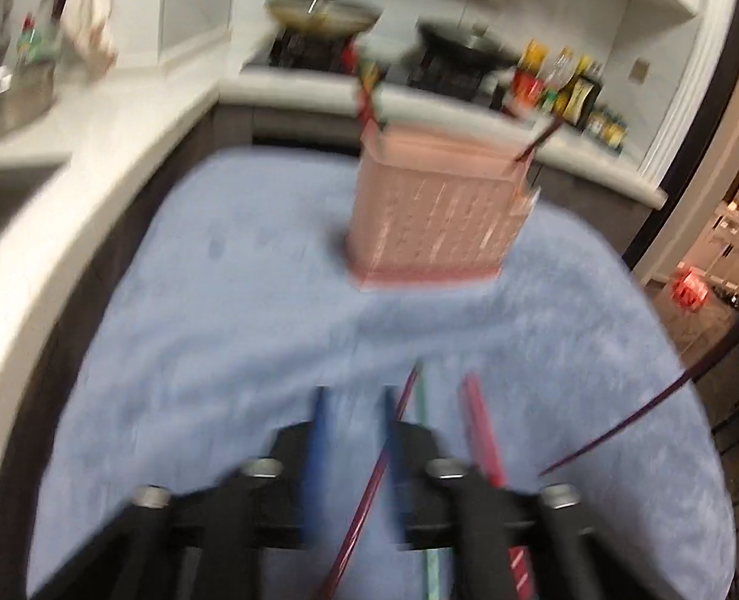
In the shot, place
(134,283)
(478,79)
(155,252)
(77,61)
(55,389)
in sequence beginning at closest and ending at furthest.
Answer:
1. (55,389)
2. (134,283)
3. (155,252)
4. (77,61)
5. (478,79)

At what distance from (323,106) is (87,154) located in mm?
494

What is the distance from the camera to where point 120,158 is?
0.37m

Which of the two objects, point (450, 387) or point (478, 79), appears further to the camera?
point (478, 79)

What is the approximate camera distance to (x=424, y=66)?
1.00 metres

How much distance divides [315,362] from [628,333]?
1.341 ft

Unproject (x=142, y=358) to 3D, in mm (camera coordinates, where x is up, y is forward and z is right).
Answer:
(-49, 264, -188)

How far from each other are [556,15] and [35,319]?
166.4 cm

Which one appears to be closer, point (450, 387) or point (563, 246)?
point (450, 387)

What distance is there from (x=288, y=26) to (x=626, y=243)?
1256mm

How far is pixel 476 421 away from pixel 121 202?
446 millimetres

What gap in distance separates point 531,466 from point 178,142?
0.64 meters

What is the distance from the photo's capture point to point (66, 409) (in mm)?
221

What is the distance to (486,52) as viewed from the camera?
78.3cm

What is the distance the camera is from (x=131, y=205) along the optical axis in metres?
0.39

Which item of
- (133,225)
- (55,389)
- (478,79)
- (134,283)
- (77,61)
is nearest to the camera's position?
(55,389)

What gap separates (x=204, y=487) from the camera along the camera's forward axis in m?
0.21

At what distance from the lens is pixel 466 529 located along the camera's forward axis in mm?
60

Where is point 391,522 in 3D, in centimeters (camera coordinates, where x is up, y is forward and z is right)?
(-15.3, 22.2, 1.6)

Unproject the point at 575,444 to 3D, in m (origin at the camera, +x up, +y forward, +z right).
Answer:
(-0.133, 0.289, 0.193)

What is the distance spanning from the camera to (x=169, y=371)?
0.26 meters

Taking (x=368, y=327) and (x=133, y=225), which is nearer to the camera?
(x=368, y=327)

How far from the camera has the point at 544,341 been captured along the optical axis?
14.42 inches
